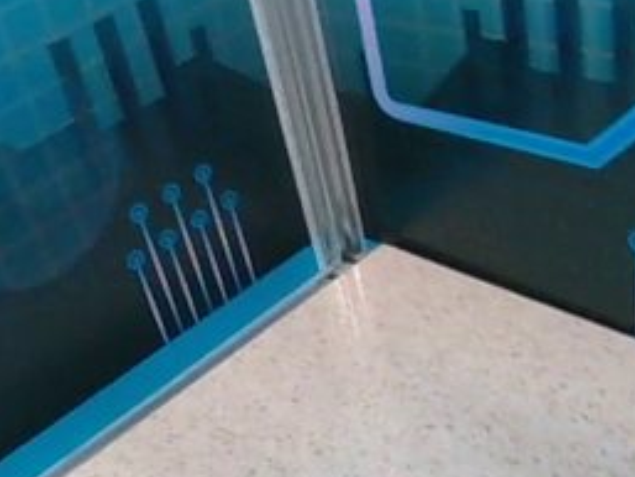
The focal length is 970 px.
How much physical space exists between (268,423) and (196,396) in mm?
79

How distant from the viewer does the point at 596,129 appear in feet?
2.356

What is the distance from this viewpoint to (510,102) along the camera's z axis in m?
0.764

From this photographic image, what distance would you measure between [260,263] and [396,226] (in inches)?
5.40

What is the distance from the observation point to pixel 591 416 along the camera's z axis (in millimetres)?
721

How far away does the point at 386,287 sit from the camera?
899mm

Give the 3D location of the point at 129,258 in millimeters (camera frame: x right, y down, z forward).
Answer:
(-167, 18, 847)

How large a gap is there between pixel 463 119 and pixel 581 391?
23.4 centimetres

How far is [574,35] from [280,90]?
295mm

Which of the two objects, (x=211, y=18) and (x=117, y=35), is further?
(x=211, y=18)

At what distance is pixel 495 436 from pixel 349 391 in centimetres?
12.6

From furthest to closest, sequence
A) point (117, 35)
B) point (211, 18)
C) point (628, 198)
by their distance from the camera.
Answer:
point (211, 18) → point (117, 35) → point (628, 198)

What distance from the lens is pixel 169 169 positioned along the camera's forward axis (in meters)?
0.851

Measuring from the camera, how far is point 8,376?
793mm

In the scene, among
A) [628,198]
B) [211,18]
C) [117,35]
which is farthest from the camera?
[211,18]

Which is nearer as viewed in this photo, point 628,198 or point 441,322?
point 628,198

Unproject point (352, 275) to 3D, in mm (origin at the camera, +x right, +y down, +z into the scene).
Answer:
(31, 35, 924)

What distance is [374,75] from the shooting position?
0.860m

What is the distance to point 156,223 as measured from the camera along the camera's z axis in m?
0.859

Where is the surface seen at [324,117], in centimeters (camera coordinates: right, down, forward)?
(0.5, -11.4, 92.3)

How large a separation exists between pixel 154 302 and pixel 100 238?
0.093 meters

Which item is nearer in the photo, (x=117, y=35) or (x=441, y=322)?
(x=117, y=35)

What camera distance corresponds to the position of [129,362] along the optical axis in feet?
2.886
